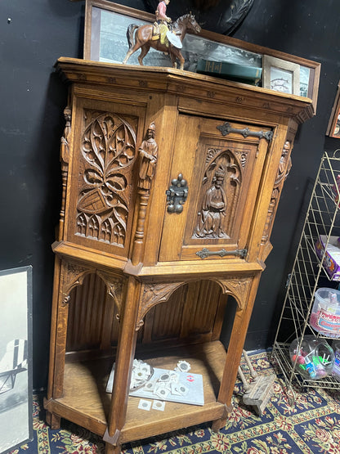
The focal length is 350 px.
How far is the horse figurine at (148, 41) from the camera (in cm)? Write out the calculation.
Endpoints: (126, 31), (200, 31)
True span ≈ 28.5 cm
Apparent span = 200 − 126 = 74 px
Depth = focal length × true span ÷ apparent span = 350 × 28.5 ÷ 74 = 134.8 cm
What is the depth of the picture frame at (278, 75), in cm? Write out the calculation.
Endpoints: (263, 55), (299, 95)
True span ≈ 27.5 cm
Apparent span = √((299 − 263)² + (95 − 55)²) = 54 px
Depth = focal length × true span ÷ apparent span = 350 × 27.5 ÷ 54 = 178.2 cm
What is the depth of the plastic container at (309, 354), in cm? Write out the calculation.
Endpoints: (289, 357), (334, 357)
True span ≈ 29.9 cm
Apparent span = 334 − 289 = 45 px
Depth = focal length × true span ÷ apparent span = 350 × 29.9 ÷ 45 = 232.6 cm
